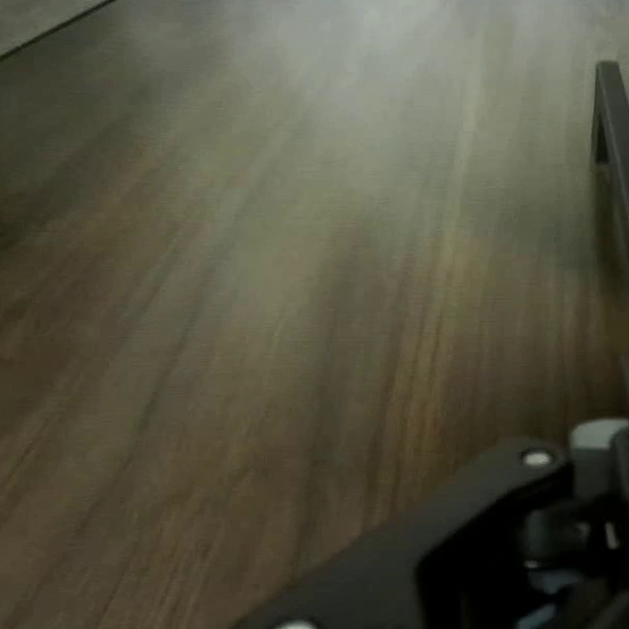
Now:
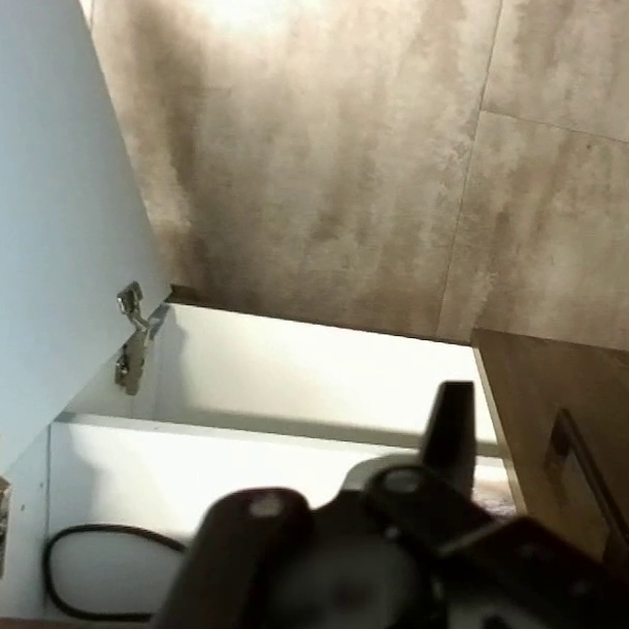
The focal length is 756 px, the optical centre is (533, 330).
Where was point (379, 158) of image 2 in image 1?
out of view
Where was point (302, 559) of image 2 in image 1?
on the gripper
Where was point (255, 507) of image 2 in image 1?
on the gripper
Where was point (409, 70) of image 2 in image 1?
out of view
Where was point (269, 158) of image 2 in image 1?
out of view
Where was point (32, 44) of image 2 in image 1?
out of view
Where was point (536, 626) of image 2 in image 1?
on the gripper
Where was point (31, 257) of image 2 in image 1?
out of view
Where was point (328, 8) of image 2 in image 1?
out of view
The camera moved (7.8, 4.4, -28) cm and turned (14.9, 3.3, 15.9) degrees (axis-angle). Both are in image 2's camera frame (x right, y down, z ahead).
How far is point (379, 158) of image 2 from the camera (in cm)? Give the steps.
Same point in image 1: out of view, so can't triangulate
Estimated depth ≈ 97.8 cm
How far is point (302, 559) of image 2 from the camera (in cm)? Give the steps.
Same point in image 1: it moves with the camera, so can't triangulate
Estimated depth ≈ 10.3 cm
